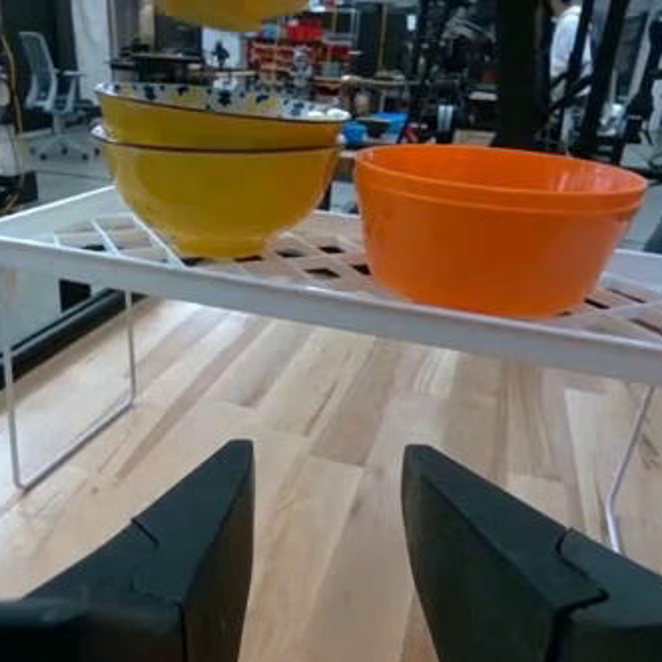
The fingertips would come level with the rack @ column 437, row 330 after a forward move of 0.139 m.
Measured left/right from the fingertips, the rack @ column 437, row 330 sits 0.048 m to the right.
